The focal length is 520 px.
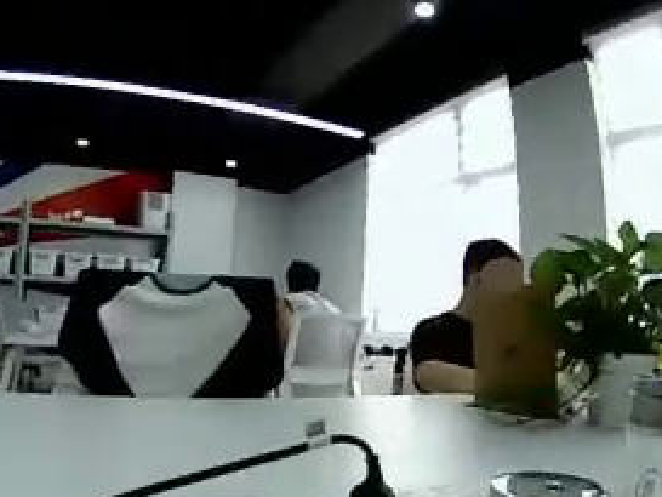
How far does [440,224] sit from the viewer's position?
3.720 metres

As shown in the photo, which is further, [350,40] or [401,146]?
[401,146]

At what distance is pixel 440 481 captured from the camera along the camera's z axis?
1.462ft

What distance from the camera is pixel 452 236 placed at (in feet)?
11.805

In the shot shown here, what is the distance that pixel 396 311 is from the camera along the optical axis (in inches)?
157.11

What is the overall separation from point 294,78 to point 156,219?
6.423 ft

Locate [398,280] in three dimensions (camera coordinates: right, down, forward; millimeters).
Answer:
(541, 240, 4039)

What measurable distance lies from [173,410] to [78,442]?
26.9 cm

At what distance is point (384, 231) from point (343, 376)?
194.2 cm

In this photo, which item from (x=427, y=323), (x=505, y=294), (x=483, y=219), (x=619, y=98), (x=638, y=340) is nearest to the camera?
(x=638, y=340)

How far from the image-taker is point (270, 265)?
5.396 metres

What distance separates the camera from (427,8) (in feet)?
8.254

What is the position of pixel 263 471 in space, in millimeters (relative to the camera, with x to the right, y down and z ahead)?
(-60, 207, 441)

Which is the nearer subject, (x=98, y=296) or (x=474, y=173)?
(x=98, y=296)

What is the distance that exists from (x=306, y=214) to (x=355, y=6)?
262.4 centimetres

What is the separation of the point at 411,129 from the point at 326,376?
2400 millimetres

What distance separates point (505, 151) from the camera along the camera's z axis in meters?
3.246

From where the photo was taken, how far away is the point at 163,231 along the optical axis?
4798 mm

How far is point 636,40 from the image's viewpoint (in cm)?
237.7

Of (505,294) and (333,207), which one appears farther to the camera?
(333,207)

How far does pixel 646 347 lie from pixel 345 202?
4.064 m

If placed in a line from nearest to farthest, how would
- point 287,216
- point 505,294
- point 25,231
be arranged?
point 505,294 → point 25,231 → point 287,216

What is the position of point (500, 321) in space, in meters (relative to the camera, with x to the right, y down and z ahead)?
(0.335, 0.131, 0.956)
